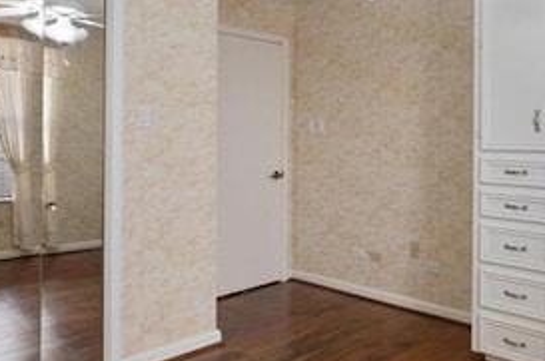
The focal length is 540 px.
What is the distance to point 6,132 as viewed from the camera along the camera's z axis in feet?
8.41

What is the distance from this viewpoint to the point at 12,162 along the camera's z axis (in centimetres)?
260

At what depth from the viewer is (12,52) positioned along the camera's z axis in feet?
8.39

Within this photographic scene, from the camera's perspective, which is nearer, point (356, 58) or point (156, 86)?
point (156, 86)

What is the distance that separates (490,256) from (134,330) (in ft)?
6.46

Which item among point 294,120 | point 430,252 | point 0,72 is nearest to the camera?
point 0,72

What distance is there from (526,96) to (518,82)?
9cm

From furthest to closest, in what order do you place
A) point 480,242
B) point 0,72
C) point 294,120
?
1. point 294,120
2. point 480,242
3. point 0,72

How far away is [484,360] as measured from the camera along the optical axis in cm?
305

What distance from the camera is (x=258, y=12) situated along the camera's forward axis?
4385mm

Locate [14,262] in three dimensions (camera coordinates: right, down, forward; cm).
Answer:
(-117, 36, 267)

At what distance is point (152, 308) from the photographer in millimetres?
3130

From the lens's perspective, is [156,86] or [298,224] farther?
[298,224]

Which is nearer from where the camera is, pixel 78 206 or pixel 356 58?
pixel 78 206

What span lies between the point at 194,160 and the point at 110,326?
0.99 metres

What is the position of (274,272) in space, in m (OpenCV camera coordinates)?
(0.04, 0.76, 4.69)

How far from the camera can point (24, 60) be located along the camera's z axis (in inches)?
102

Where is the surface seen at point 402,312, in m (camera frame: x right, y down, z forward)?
(0.95, 0.93, 3.92)

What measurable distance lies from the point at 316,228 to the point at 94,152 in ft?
7.34

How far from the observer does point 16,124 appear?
102 inches

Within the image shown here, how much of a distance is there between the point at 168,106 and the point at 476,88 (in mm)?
1740

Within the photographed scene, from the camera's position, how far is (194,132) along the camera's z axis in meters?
3.24

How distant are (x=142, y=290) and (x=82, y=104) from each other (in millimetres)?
1043
